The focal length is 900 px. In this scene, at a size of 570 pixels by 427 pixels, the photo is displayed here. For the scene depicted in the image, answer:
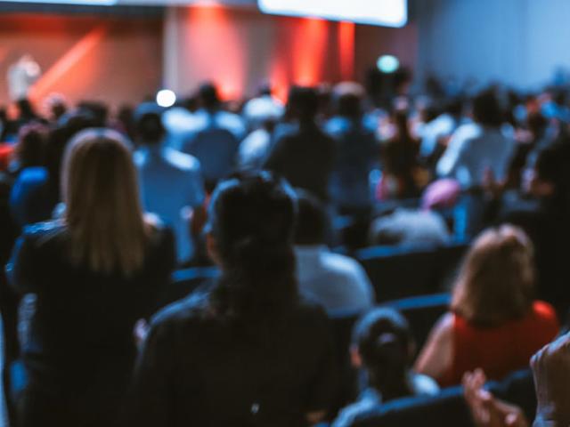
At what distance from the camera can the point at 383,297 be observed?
438cm

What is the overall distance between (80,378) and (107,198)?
1.34ft

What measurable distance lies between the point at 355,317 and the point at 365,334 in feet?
1.96

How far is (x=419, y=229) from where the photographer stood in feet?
14.7

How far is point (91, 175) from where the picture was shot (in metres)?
2.03

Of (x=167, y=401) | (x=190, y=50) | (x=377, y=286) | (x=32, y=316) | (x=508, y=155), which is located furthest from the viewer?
(x=190, y=50)

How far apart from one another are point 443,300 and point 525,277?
741 mm

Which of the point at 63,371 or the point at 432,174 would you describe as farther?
the point at 432,174

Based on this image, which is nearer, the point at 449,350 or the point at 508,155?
the point at 449,350

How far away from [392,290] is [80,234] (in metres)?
2.60

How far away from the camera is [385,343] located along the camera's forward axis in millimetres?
2406

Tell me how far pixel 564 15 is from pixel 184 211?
1583 centimetres

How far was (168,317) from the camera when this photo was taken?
1.60 meters

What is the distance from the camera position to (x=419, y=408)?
214 cm

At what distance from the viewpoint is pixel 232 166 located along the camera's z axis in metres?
5.84

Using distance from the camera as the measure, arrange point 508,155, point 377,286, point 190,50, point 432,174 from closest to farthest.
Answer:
point 377,286 → point 508,155 → point 432,174 → point 190,50

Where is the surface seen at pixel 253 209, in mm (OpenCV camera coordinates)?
(-56, -7, 1607)

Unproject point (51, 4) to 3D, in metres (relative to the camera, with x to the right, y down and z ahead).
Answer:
(-3.33, -2.99, 12.88)

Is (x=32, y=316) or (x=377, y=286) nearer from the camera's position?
(x=32, y=316)

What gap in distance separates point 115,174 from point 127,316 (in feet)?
1.06

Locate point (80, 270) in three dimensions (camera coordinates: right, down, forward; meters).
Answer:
(-0.45, 0.13, 1.97)

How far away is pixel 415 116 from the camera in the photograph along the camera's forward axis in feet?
36.7

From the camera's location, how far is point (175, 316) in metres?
1.60
